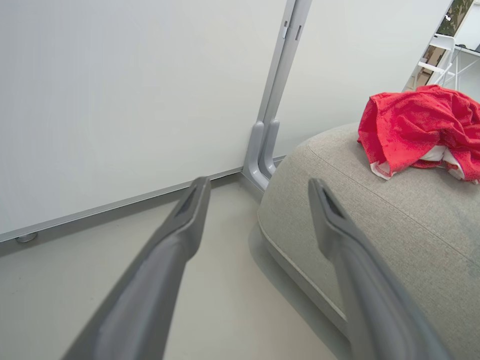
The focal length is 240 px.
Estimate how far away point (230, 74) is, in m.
0.57
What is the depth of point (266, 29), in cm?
56.8
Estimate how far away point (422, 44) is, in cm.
115.2
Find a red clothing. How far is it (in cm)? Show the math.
Location: (432, 129)
Opposite edges: (434, 167), (437, 85)
Apparent size = √((437 − 434)² + (167 − 85)²) = 82 px
True size ≈ 13.7 cm
Depth = focal length × true size / apparent size = 240 × 13.7 / 82 = 40.1 cm
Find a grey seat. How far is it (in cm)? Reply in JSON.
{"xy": [432, 239], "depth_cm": 32.9}
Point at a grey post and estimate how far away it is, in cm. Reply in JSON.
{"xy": [277, 100], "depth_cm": 73.3}
